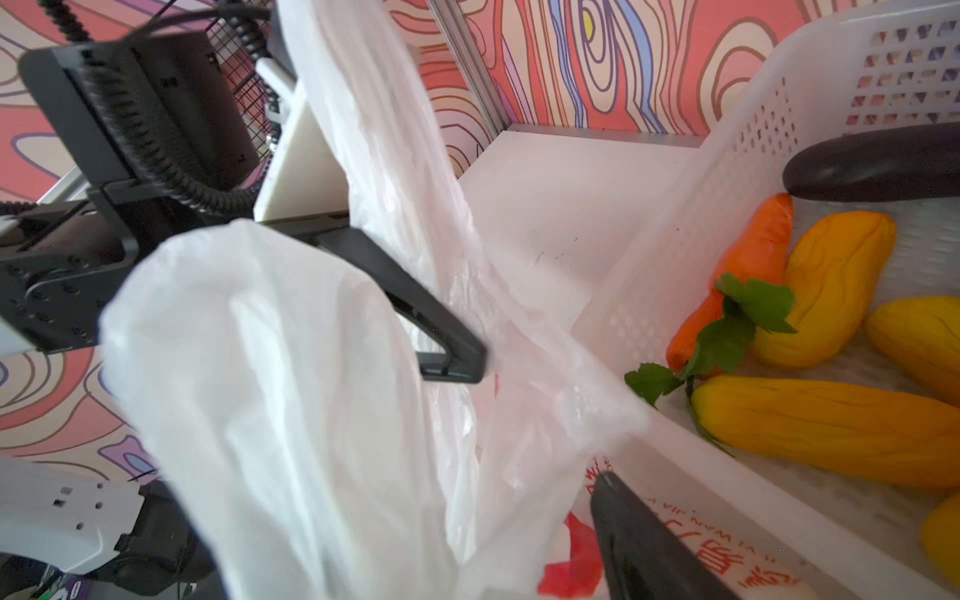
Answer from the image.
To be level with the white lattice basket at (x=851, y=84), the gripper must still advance 25.5 cm.
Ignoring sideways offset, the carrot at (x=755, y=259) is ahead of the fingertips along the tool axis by 15.8 cm.
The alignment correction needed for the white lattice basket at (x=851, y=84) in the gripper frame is 32.4 cm to the right and 11.1 cm up.
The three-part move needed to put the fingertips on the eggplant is 29.8 cm to the right, 5.4 cm up and 21.2 cm forward.
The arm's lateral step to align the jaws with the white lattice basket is 32.4 cm to the right.
